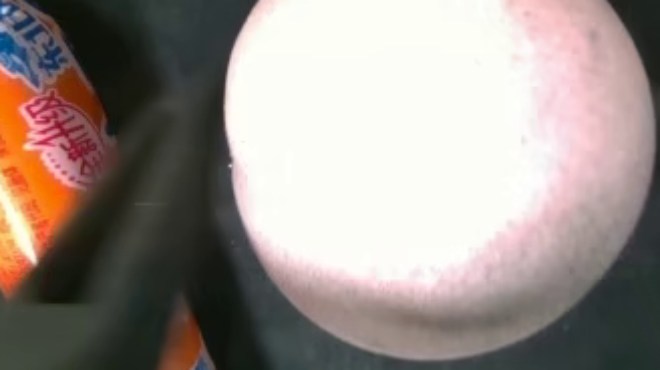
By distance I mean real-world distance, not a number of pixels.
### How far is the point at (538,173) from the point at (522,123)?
It comes to 0.7cm.

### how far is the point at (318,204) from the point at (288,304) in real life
Somewhere around 6.4cm.

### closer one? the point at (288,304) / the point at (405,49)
The point at (405,49).

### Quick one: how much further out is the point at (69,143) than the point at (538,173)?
Something like 3.0cm.

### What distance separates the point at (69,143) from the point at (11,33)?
Estimated: 2.0cm.

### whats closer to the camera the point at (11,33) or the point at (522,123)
Going with the point at (522,123).

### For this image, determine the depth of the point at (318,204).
The point at (318,204) sits about 8.9cm away.

